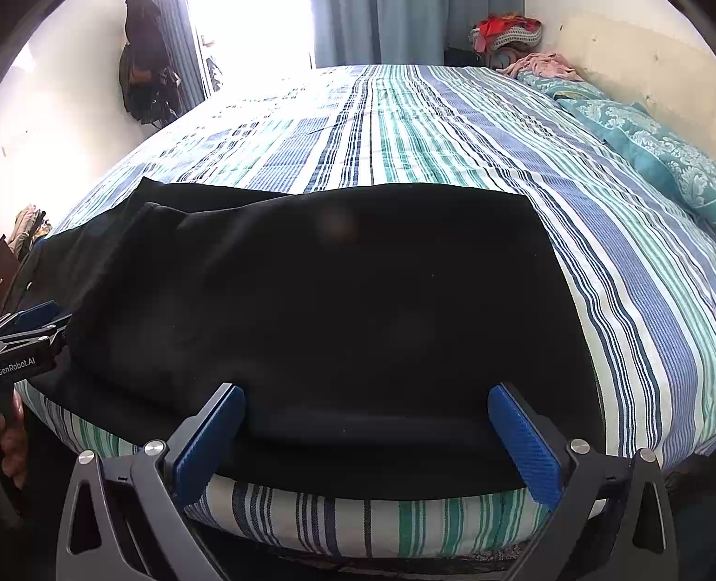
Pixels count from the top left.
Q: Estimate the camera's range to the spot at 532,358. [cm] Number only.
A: 10.9
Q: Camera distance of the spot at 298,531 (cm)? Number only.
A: 8.6
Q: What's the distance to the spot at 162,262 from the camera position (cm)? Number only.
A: 14.5
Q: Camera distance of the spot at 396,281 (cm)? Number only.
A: 13.6
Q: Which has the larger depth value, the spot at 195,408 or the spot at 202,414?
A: spot at 195,408
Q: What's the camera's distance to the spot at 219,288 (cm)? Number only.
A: 13.7
